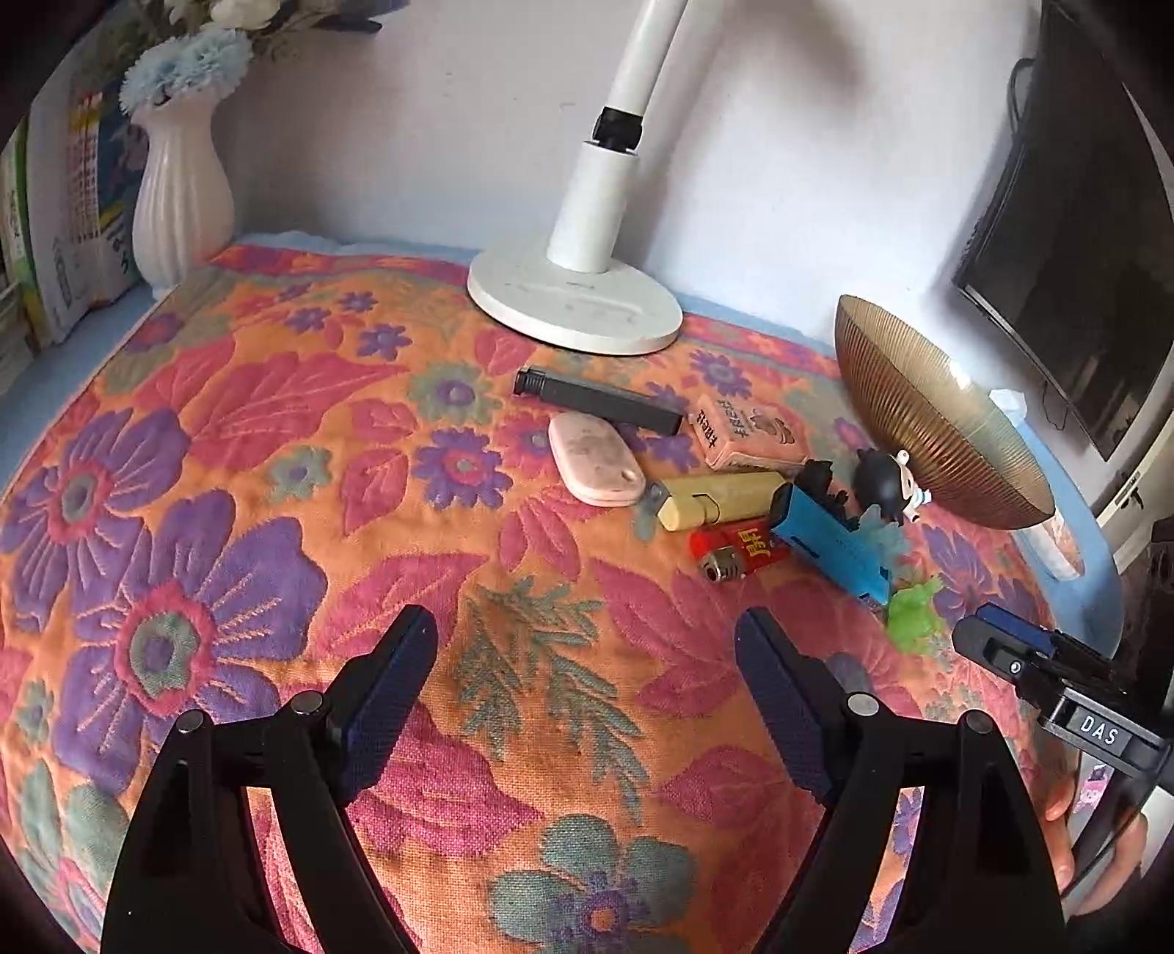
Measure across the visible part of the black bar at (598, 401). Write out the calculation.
True size ≈ 8.3 cm
Opposite edges: (515, 378), (681, 424)
Size in pixels = √((681 − 515)² + (424 − 378)²) = 172 px
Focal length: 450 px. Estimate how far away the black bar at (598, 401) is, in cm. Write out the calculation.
Depth = focal length × true size / size in pixels = 450 × 8.3 / 172 = 21.7 cm
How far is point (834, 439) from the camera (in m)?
0.281
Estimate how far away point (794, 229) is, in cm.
36.1
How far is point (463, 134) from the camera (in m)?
0.286
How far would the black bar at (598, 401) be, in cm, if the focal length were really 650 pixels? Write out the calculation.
Depth = focal length × true size / size in pixels = 650 × 8.3 / 172 = 31.4 cm
